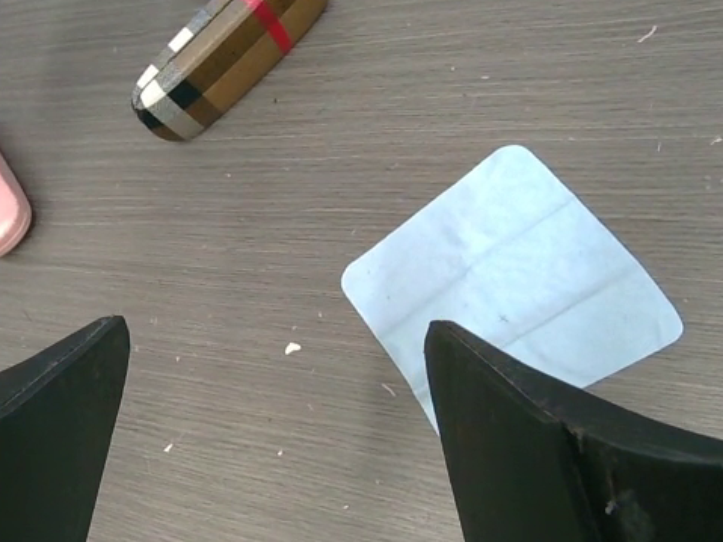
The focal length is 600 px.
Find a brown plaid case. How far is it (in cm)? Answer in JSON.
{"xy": [269, 5], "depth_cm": 37.4}
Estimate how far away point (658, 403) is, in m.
0.29
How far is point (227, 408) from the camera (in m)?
0.38
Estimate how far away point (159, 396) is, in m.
0.40
